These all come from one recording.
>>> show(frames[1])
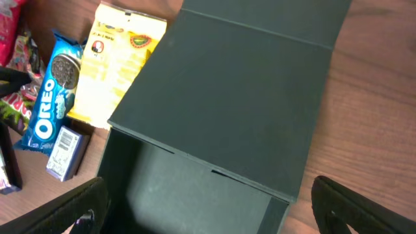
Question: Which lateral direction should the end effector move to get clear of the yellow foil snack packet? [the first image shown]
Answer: right

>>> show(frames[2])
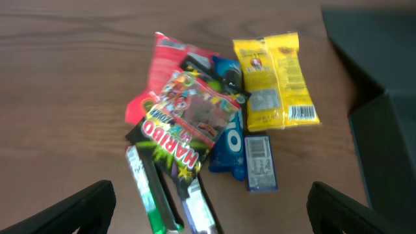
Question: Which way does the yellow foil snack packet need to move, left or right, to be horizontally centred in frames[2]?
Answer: left

